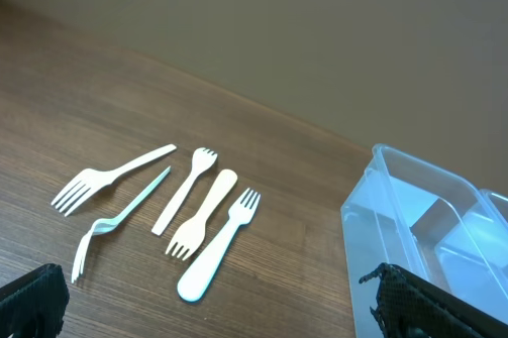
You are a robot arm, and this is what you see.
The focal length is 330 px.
What lateral offset do the fingertips have to make up to be aligned with the white fork located at [188, 237]? Should be 1.3 inches to the left.
Sideways, where's the white utensil located at [204, 158] compared to the fingertips? It's 1.0 inches to the left.
I need to know whether the thin white handle located at [226, 179] is less than 9 inches from the hand's fingertips. no
